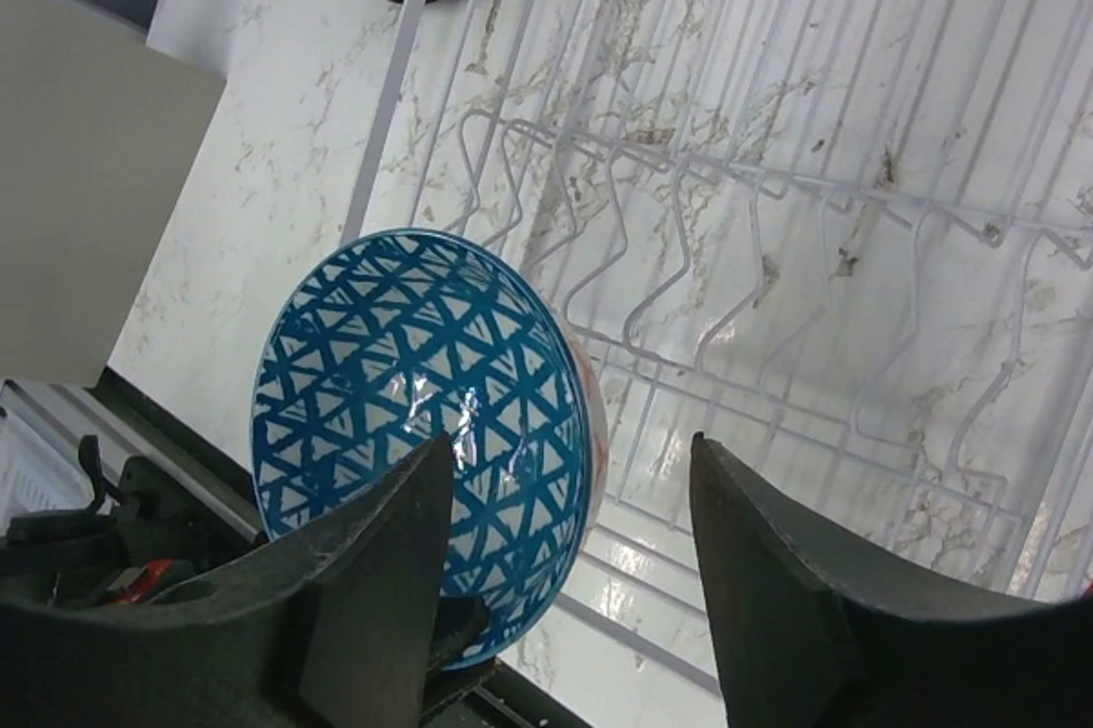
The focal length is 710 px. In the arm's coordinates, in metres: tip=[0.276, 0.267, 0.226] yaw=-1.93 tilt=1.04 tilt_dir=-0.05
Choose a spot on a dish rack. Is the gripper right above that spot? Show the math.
Dish rack: at (826, 171)
Spot straight below the gripper: (602, 453)
Error right in the picture ≈ 0.027 m
Error up in the picture ≈ 0.123 m
Picture right, in the arm's axes = (cos(yaw), sin(yaw)) = (cos(-1.93), sin(-1.93)) = (-0.352, -0.936)
Picture up, in the arm's axes = (-sin(yaw), cos(yaw)) = (0.936, -0.352)
Move = error right × picture right + error up × picture up = 0.027 × (-0.352, -0.936) + 0.123 × (0.936, -0.352) = (0.106, -0.069) m
Goal = tip + move = (0.276, 0.267) + (0.106, -0.069) = (0.382, 0.198) m
Length of the move = √(0.106² + (-0.069)²) = 0.126 m
Lined up (within 0.02 m)? 0.126 ≥ 0.02, so no
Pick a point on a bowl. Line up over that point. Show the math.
Bowl: at (413, 337)
Spot straight below the gripper: (602, 453)
Error right in the picture ≈ -0.080 m
Error up in the picture ≈ 0.035 m
Picture right, in the arm's axes = (cos(yaw), sin(yaw)) = (cos(-1.93), sin(-1.93)) = (-0.352, -0.936)
Picture up, in the arm's axes = (-sin(yaw), cos(yaw)) = (0.936, -0.352)
Move = error right × picture right + error up × picture up = -0.080 × (-0.352, -0.936) + 0.035 × (0.936, -0.352) = (0.061, 0.063) m
Goal = tip + move = (0.276, 0.267) + (0.061, 0.063) = (0.337, 0.330) m
Length of the move = √(0.061² + 0.063²) = 0.088 m
Already lined up (within 0.02 m)? 0.088 ≥ 0.02, so no
